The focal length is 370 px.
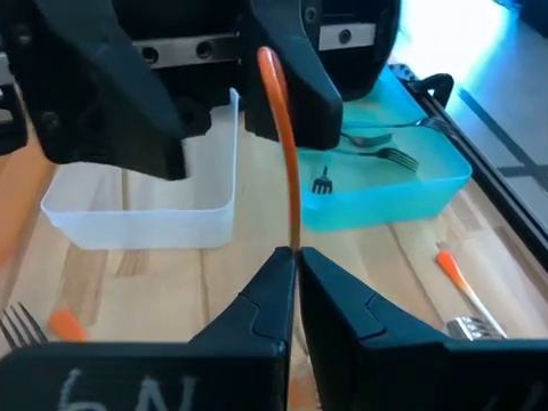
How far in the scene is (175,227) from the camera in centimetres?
36.5

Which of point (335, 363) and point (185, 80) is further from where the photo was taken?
point (185, 80)

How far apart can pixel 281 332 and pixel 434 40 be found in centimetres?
333.3

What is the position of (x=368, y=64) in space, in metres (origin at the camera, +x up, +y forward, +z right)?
(0.066, 0.173, 0.044)

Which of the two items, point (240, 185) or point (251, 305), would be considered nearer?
point (251, 305)

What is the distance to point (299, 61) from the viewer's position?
9.6cm

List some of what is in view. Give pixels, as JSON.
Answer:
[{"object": "red-handled fork", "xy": [291, 171]}]

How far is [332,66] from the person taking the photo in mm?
175

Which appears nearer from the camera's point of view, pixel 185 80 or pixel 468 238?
pixel 185 80

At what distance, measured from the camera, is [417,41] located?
2860mm

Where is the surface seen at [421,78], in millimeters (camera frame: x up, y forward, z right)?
(207, 605, 240)

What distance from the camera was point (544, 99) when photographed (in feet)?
7.398

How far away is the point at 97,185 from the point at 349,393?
0.460 metres

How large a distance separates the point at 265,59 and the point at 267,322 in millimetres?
59

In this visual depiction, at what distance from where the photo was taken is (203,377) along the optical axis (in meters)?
0.034

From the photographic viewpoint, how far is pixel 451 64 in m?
2.593

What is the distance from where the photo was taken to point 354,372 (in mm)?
65

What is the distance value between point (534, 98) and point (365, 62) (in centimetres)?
266.6
